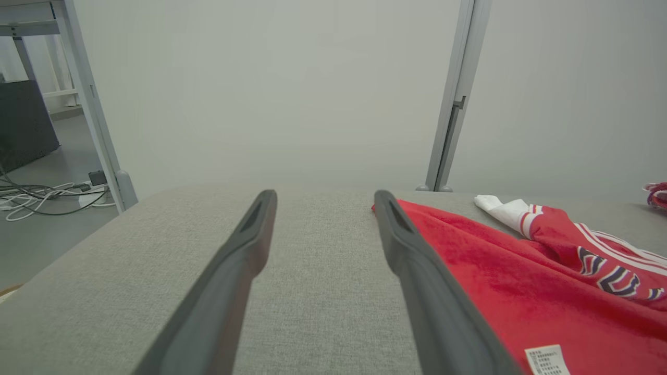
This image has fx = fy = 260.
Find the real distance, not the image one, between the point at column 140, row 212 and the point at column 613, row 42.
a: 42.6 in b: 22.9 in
a
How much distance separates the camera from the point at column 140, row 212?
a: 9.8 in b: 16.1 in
b
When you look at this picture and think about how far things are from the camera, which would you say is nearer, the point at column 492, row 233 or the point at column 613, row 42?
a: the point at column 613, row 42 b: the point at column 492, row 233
b
